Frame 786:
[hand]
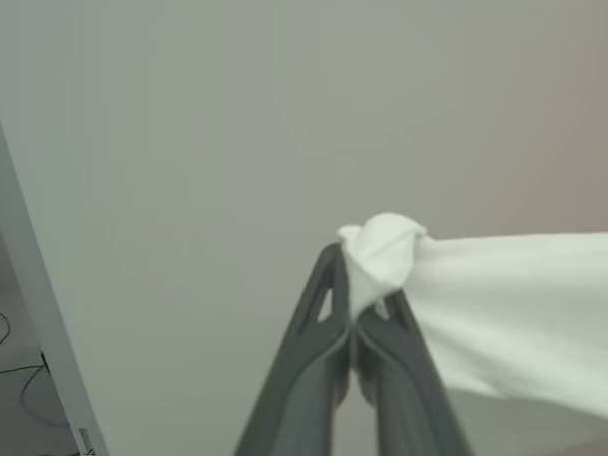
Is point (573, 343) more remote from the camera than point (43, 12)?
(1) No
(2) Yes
(1)
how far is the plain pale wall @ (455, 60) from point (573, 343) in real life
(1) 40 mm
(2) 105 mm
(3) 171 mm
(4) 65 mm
(3)
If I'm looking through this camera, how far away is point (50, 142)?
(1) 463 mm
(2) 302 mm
(2)
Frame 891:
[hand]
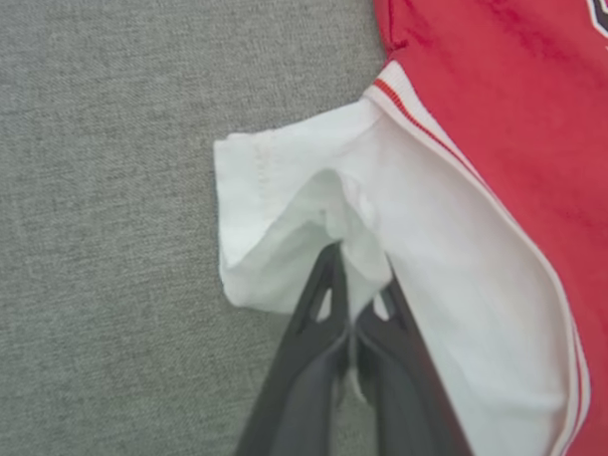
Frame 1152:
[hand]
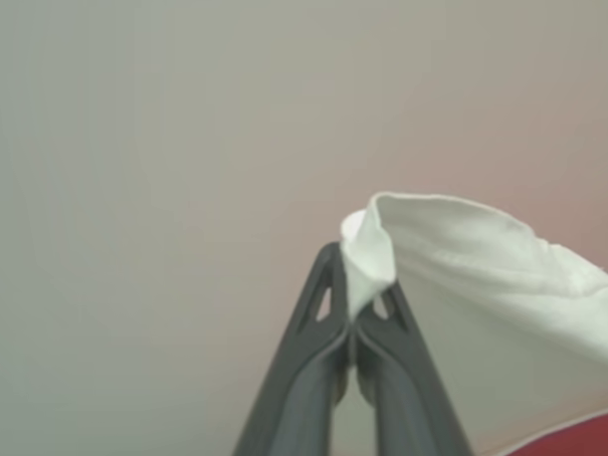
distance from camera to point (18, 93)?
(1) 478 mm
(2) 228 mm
(2)
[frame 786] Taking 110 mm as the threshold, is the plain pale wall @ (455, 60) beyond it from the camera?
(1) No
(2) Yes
(2)
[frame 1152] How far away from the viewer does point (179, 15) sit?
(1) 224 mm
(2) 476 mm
(1)
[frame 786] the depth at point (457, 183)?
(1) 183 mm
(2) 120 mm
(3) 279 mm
(3)
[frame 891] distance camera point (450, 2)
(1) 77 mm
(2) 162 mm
(2)
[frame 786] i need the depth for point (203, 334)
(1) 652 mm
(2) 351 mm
(2)
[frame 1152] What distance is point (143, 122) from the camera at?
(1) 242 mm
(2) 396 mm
(1)
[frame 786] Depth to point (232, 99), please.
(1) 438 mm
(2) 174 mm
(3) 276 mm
(3)
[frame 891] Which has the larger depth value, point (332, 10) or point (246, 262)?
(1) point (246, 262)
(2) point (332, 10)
(2)
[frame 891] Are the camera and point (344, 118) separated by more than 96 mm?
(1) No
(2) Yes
(2)
